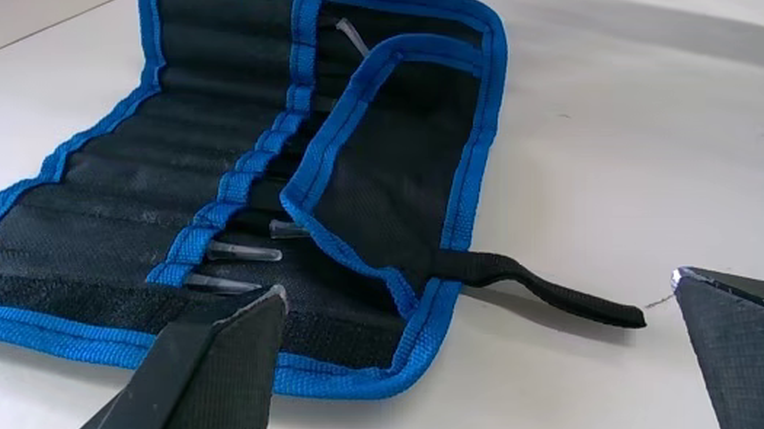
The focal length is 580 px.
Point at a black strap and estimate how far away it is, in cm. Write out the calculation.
Position in the image: (473, 269)
Edges: (435, 256), (643, 314)
Size in pixels = √((643 - 435)² + (314 - 256)²) = 216 px
Physical size ≈ 6.8 cm
Depth = focal length · physical size / size in pixels = 580 · 6.8 / 216 = 18.3 cm
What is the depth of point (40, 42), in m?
0.28
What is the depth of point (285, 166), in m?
0.21
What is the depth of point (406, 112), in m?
0.24
